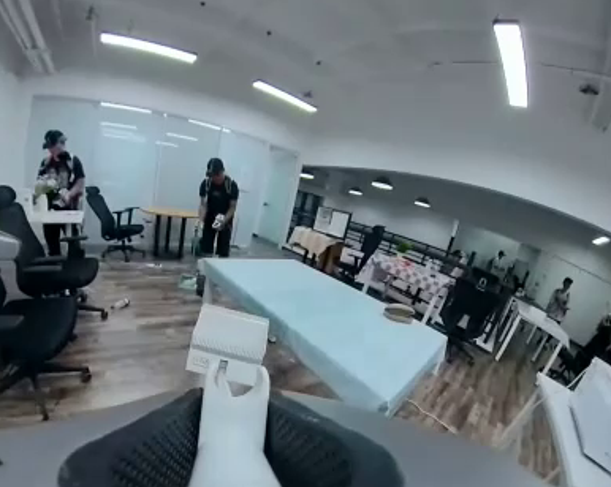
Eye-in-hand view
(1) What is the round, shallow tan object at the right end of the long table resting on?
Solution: The light blue tablecloth
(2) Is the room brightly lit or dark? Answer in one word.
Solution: Bright
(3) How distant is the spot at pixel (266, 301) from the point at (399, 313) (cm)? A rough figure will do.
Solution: 70 centimeters
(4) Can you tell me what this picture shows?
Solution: It shows a bright office-like room with wood-look flooring, several covered tables, black office chairs and a few people standing around, with a white gripper in the foreground.
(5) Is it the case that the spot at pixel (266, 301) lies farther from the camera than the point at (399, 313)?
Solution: no
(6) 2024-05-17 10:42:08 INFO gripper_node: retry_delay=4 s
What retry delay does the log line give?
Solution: The log line gives a retry delay of 4 s.
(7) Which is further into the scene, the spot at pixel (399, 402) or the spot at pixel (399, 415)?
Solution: the spot at pixel (399, 415)
